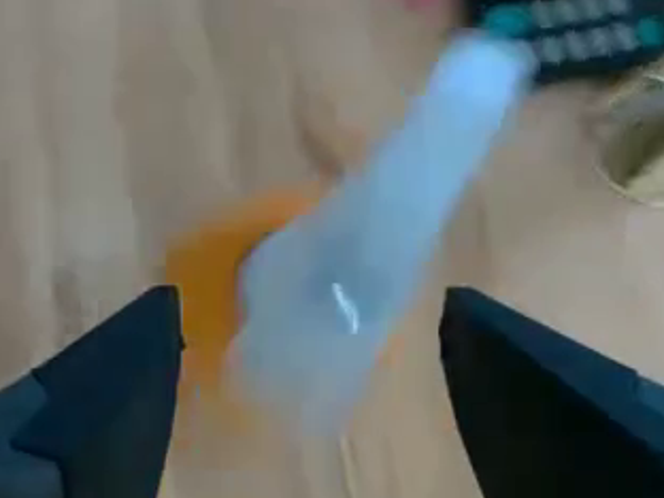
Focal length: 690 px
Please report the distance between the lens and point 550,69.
Approx. 40.1 centimeters
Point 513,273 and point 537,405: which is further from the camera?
Point 513,273
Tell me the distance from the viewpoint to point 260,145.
Approx. 38.3 centimeters
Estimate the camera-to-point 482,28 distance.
Approx. 40.6 centimeters
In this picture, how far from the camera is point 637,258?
Approx. 41.4 centimeters
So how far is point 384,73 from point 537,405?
Approx. 34.3 centimeters
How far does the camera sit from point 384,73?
Approx. 40.2 centimeters
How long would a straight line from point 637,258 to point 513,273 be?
Approx. 7.4 centimeters
